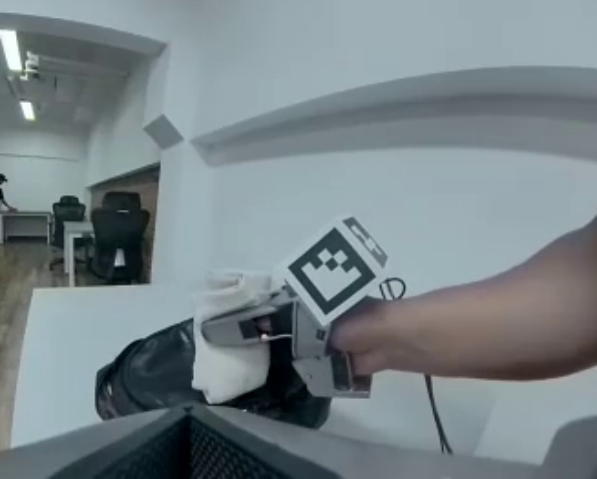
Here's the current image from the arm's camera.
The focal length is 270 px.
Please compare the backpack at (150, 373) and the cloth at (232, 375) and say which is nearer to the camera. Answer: the cloth
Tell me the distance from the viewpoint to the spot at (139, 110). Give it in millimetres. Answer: 2571 mm
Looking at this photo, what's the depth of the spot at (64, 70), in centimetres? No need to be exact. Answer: 246 cm
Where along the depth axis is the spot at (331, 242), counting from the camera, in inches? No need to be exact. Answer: 9 in
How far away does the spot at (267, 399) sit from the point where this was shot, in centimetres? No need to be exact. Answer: 33 cm
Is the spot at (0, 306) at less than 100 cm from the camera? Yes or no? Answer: no
